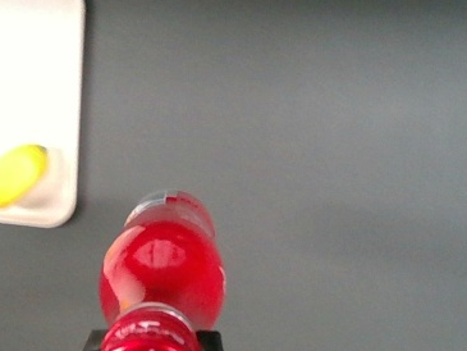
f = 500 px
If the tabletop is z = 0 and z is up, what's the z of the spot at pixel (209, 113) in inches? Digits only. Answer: 0.0
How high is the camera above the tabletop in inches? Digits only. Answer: 20.3
